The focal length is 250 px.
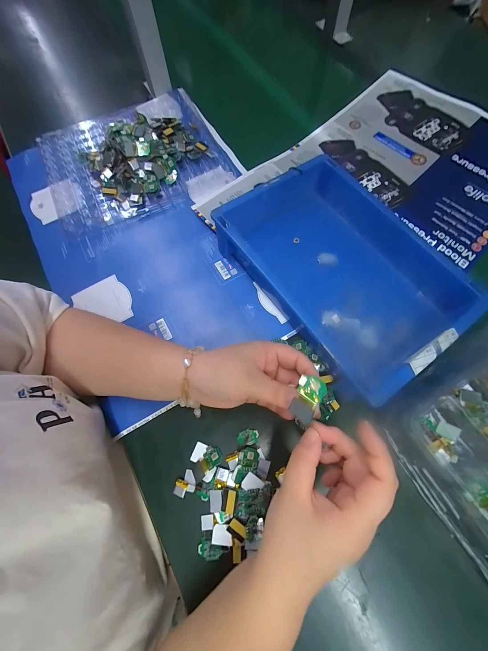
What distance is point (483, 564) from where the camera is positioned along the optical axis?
24.4cm

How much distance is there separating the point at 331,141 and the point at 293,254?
29.9cm

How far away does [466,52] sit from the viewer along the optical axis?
986 millimetres

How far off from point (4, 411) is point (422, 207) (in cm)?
60.5

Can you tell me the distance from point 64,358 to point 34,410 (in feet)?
0.237

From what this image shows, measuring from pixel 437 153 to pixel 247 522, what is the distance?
0.679 meters

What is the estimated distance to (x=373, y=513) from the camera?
17.0 cm

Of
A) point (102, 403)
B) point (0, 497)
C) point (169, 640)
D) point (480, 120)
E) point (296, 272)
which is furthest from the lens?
point (480, 120)

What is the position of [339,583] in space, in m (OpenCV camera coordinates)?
(0.099, 0.268, 0.263)

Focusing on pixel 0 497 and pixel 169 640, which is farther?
pixel 169 640

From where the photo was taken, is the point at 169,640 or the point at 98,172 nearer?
the point at 169,640

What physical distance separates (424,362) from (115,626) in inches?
13.80

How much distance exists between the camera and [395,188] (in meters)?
0.456

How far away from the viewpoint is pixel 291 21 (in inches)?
30.96

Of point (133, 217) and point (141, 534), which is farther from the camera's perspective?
point (133, 217)

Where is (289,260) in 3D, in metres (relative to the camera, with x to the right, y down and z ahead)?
(0.068, -0.098, 0.381)

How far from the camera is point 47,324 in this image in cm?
27.3

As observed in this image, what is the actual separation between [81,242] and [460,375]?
54.8 cm

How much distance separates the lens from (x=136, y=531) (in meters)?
0.258

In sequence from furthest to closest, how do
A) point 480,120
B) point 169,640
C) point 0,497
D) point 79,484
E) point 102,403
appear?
point 480,120 > point 102,403 > point 169,640 > point 79,484 > point 0,497

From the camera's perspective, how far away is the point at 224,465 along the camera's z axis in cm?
29.6

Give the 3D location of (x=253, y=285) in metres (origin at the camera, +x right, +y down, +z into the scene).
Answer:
(0.014, -0.059, 0.372)

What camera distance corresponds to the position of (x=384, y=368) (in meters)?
0.318
